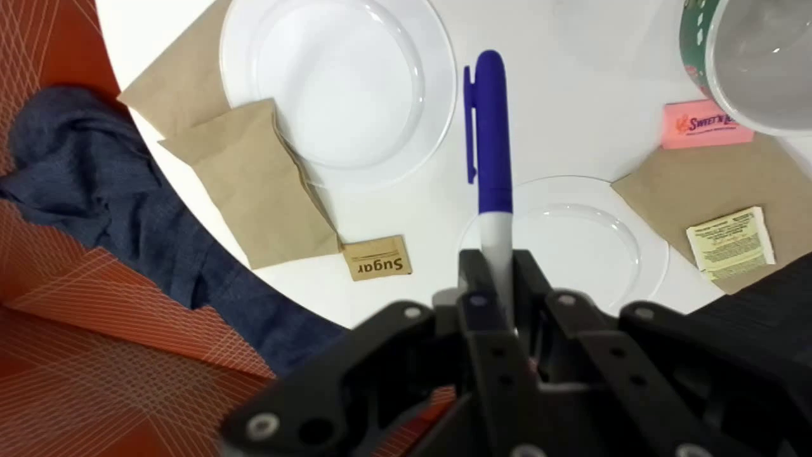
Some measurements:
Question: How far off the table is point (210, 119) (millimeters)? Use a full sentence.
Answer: Measured up from the table, point (210, 119) is at 0 millimetres.

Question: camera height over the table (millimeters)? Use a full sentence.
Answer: The camera is 355 millimetres above the table.

